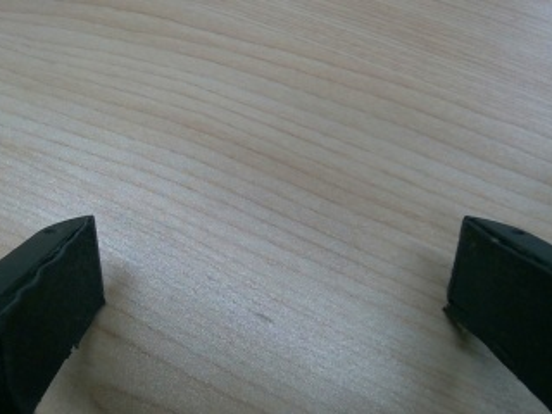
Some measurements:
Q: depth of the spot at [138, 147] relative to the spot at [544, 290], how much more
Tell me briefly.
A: 4.8 cm, approximately.
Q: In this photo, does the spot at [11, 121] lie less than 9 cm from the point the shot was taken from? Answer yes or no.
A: No.
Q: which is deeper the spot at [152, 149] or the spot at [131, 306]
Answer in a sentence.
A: The spot at [152, 149] lies farther out.
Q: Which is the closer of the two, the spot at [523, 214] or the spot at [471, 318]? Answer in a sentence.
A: That would be the spot at [471, 318].
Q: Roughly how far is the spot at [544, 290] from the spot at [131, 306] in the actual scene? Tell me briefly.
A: Roughly 8.6 cm.
